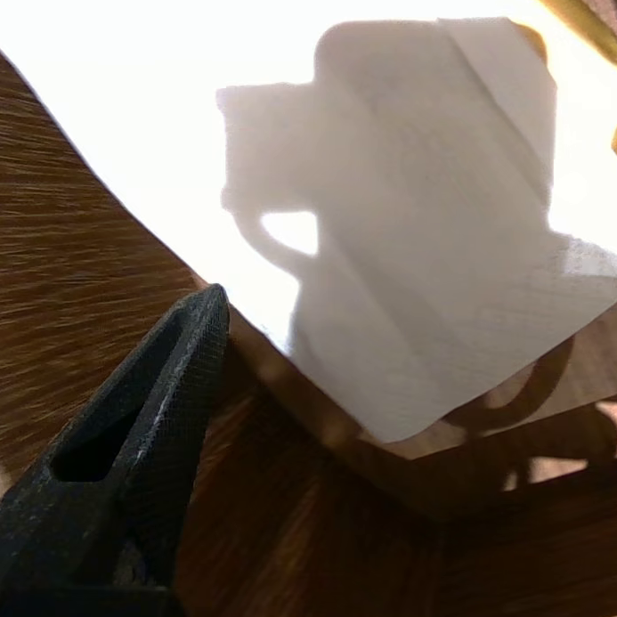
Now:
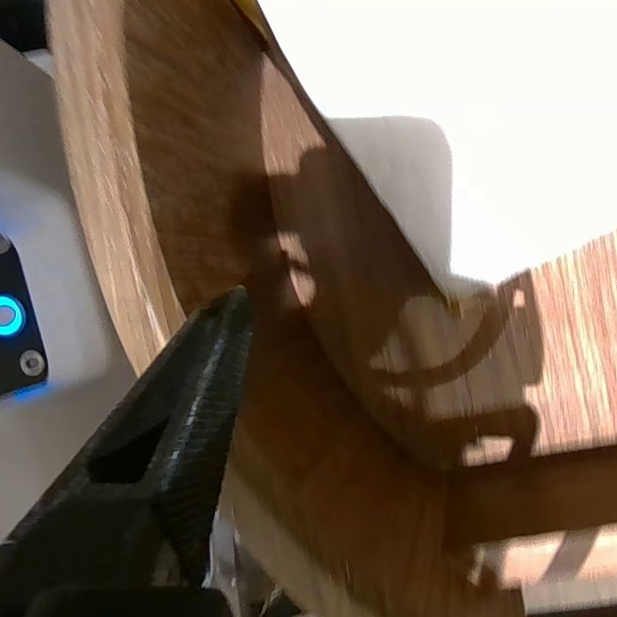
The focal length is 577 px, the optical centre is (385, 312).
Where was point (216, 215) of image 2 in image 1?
[71, 300]
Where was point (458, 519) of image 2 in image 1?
[450, 592]
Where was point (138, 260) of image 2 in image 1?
out of view
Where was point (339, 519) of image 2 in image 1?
out of view
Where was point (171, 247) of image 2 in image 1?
out of view
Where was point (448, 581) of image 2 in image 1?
out of view
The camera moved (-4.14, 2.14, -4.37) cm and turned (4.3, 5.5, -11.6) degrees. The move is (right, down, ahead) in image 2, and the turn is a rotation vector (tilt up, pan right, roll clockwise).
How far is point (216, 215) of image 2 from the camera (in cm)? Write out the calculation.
Match in image 1: (71, 300)
Lens distortion: small
Without the rotation = (71, 300) rotated by (-4.3, -5.5, 11.6) degrees = (2, 271)
Shift in x = 2 - 216 = -214 px
Pixels from centre = 2 - 385 = -383 px
Depth = (focal length * move right - pixels from centre * move ahead) / shift = (577 * (-4.14) - (-383) * (-4.37)) / (-214) = (-2388.78 - 1673.71) / (-214) = -4062.49 / (-214) = 19.0 cm
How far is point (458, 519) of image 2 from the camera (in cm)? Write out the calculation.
Match in image 1: (450, 592)
Lens distortion: small
Without the rotation = (450, 592) rotated by (-4.3, -5.5, 11.6) degrees = (332, 649)
Shift in y = 649 - 519 = 130 px
Pixels from centre = 649 - 312 = 337 px
Depth = (focal length * move down - pixels from centre * move ahead) / shift = (577 * 2.14 - 337 * (-4.37)) / 130 = (1234.78 - (-1472.69)) / 130 = 2707.47 / 130 = 20.8 cm
